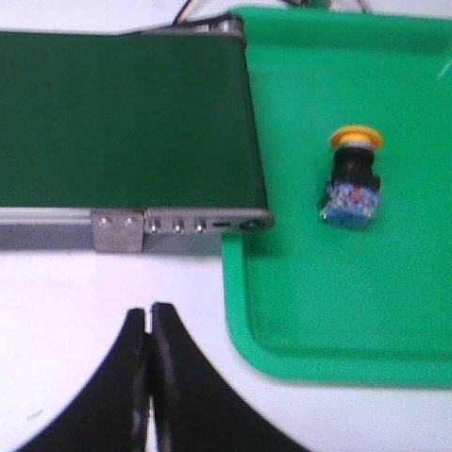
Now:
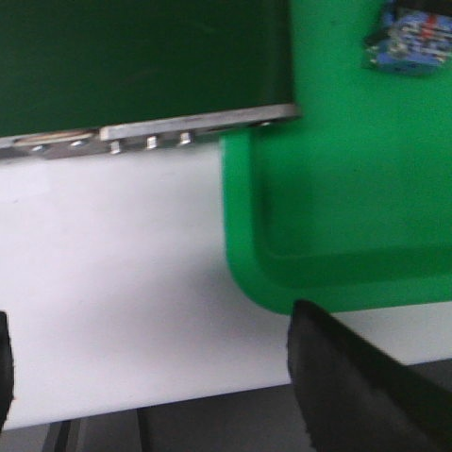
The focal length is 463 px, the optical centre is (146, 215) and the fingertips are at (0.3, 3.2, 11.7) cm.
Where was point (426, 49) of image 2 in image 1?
[355, 206]
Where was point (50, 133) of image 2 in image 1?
[113, 209]
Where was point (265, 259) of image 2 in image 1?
[256, 334]
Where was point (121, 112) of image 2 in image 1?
[159, 202]
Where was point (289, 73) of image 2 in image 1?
[264, 194]
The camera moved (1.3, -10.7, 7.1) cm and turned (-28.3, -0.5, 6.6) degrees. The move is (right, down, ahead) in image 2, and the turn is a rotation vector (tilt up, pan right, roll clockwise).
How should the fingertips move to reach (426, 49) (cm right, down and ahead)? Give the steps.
Match in image 1: (355, 206)
Lens distortion: small
Corrected for the turn = (355, 206) rotated by (28.3, 0.5, -6.6) degrees = (377, -77)
Shift in y = -77 - 49 = -126 px
Pixels from centre = -77 - 215 = -292 px
Depth = (focal length × move down - pixels from centre × move ahead) / shift = (463 × (-10.7) - (-292) × 7.1) / (-126) = (-4954.1 - (-2073.2)) / (-126) = -2880.9 / (-126) = 22.9 cm
Right of the camera ≈ 13.6 cm
Down from the camera ≈ -8.1 cm
From the fingertips = (right, down, depth) - fingertips = (13.6, -8.1, 22.9) - (0.3, 3.2, 11.7) = (13.3, -11.3, 11.2) cm
Between the fingers? no
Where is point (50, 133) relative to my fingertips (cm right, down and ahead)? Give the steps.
Match in image 1: (113, 209)
Lens distortion: small
Corrected for the turn = (113, 209) rotated by (28.3, 0.5, -6.6) degrees = (98, -37)
Shift in y = -37 - 133 = -170 px
Pixels from centre = -37 - 215 = -252 px
Depth = (focal length × move down - pixels from centre × move ahead) / shift = (463 × (-10.7) - (-252) × 7.1) / (-170) = (-4954.1 - (-1789.2)) / (-170) = -3164.9 / (-170) = 18.6 cm
Right of the camera = (x - centre x) × depth / focal length = (50 - 146) × 18.6 / 463 = -3.9 cm
Down from the camera = (y - centre y) × depth / focal length = (133 - 215) × 18.6 / 463 = -3.3 cm
From the fingertips = (right, down, depth) - fingertips = (-3.9, -3.3, 18.6) - (0.3, 3.2, 11.7) = (-4.2, -6.5, 6.9) cm
Between the fingers? no
